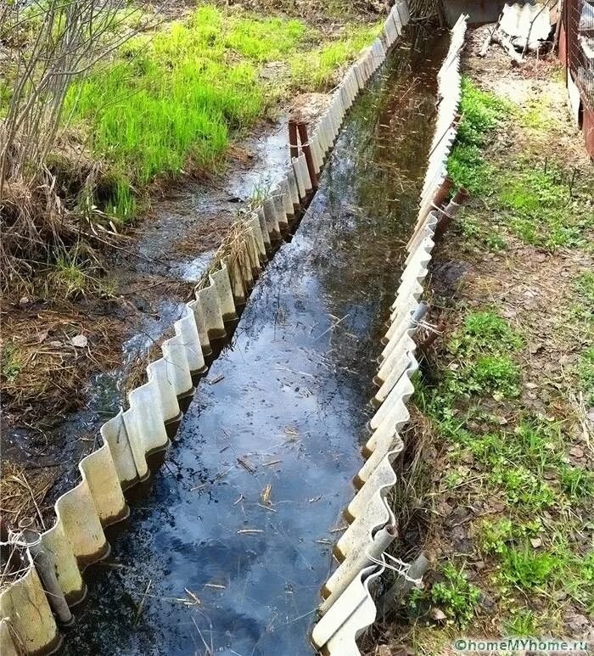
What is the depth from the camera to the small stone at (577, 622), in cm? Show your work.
Edge pixels: (566, 623), (592, 623)
Actual size across the line of sight: about 15.7 cm
Apparent size = 592 - 566 = 26 px
Focal length: about 650 px
Distance = focal length * actual size / apparent size = 650 * 15.7 / 26 = 392.5 cm
